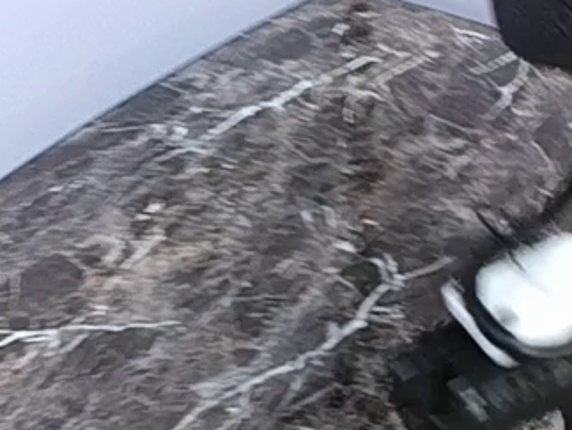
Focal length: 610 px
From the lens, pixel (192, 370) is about 14.8 inches away.
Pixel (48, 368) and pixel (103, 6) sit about 15.2 inches from each other.
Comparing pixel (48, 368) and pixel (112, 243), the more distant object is pixel (112, 243).
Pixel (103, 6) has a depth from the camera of 23.4 inches.
